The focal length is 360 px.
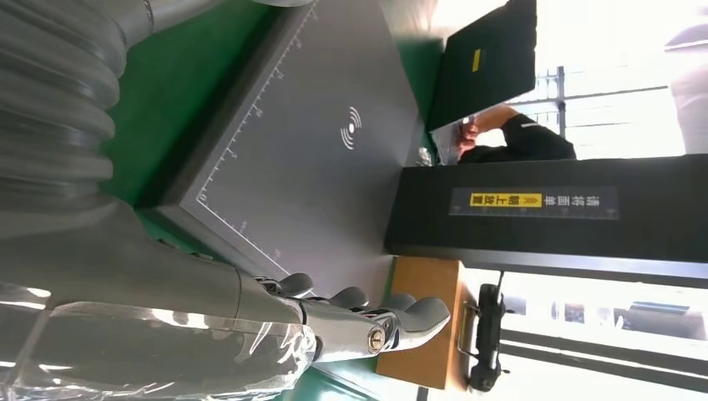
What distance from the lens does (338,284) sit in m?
0.423

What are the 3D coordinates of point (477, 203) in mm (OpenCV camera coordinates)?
(175, -2, 508)

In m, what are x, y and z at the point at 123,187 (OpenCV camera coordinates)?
(-0.155, -0.012, 0.242)

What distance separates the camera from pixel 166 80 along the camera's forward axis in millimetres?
266

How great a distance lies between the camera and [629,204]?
42.1 cm

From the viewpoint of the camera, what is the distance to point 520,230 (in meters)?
0.464

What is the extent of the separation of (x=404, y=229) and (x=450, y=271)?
135 mm

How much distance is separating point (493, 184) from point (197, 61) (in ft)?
1.326

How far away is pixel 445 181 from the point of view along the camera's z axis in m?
0.545

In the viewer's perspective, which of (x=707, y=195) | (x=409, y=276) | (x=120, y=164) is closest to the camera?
(x=120, y=164)

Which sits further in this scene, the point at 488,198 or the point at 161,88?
the point at 488,198

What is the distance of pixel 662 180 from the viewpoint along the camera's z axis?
16.52 inches

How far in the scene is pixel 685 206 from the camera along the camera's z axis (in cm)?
39.6

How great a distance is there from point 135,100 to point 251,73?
94mm

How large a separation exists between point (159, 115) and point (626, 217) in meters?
0.493

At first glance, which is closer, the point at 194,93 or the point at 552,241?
the point at 194,93

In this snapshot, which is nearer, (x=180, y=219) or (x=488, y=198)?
(x=180, y=219)

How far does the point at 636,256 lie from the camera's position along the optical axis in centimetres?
39.3

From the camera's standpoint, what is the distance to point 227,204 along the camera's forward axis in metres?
0.278

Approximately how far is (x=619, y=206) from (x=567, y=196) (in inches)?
2.19

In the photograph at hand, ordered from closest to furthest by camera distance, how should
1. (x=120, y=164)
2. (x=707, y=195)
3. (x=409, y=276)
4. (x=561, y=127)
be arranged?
(x=120, y=164)
(x=707, y=195)
(x=409, y=276)
(x=561, y=127)

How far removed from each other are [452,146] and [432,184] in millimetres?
415

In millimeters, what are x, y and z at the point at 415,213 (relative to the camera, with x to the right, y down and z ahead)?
(93, 12, 538)
